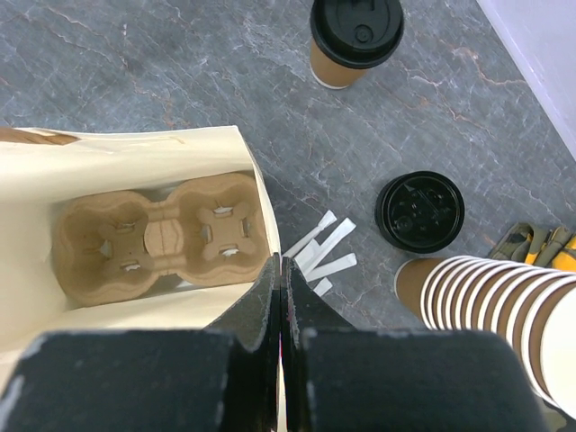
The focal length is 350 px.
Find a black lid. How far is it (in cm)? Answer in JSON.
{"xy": [356, 31], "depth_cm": 31.3}
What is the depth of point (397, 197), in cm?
38.9
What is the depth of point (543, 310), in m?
0.21
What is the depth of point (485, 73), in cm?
44.4
